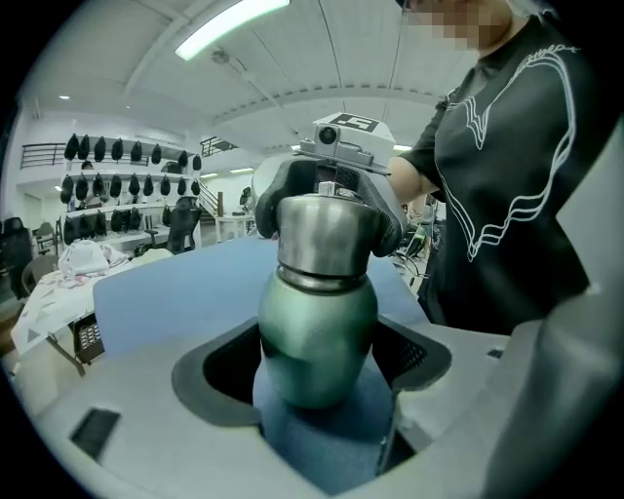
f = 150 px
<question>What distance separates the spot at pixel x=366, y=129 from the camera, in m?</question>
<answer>0.128 m.</answer>
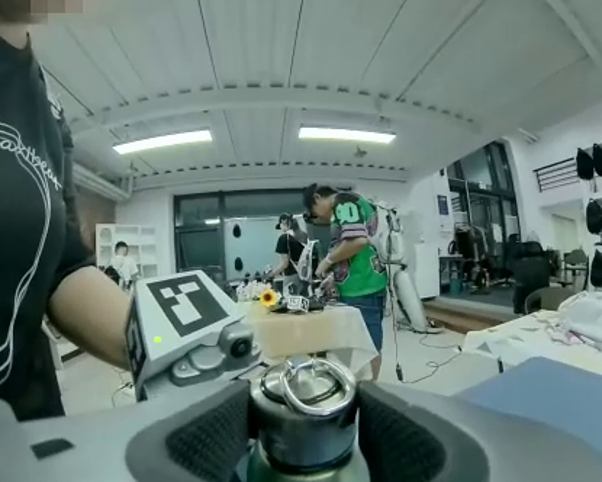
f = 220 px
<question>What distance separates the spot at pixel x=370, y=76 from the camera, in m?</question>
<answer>1.983 m.</answer>
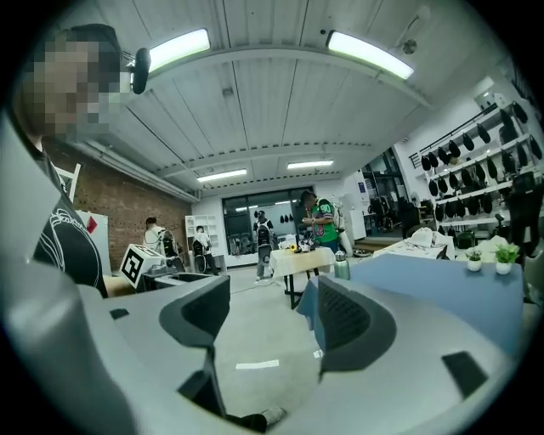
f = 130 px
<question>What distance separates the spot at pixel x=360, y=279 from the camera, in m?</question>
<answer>0.495 m.</answer>
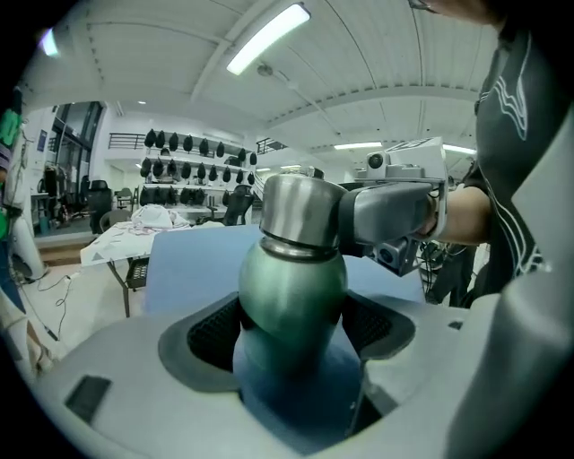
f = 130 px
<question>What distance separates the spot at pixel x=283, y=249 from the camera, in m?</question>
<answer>0.084 m.</answer>
